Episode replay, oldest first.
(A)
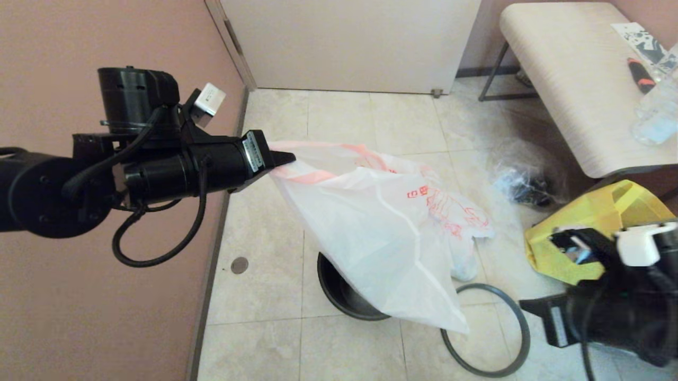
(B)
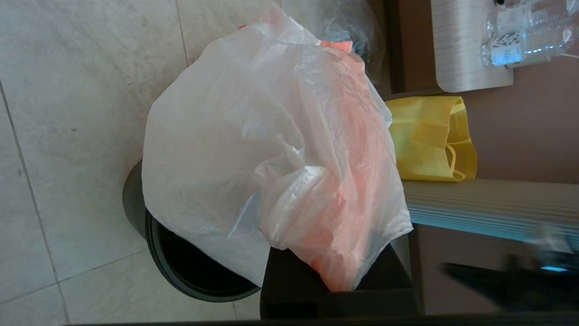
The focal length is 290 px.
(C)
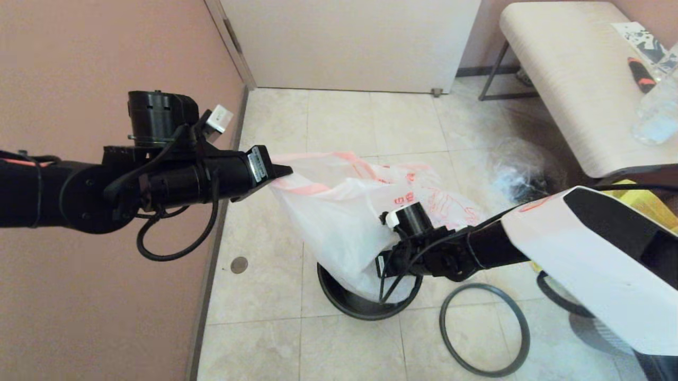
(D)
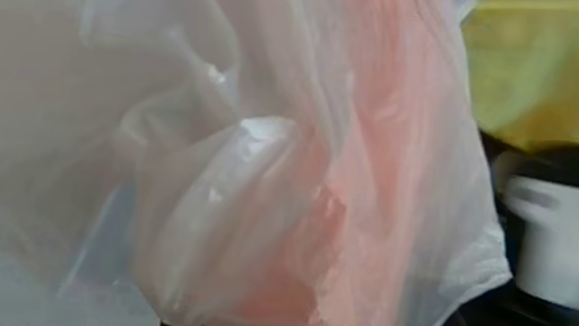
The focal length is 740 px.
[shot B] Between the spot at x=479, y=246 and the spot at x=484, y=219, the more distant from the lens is the spot at x=479, y=246.
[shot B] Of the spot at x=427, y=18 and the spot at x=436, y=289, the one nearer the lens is the spot at x=427, y=18.
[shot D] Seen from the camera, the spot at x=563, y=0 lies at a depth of 0.74 m.
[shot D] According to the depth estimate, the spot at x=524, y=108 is 0.84 m from the camera.
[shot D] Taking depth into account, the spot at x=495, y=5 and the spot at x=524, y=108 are 0.12 m apart.
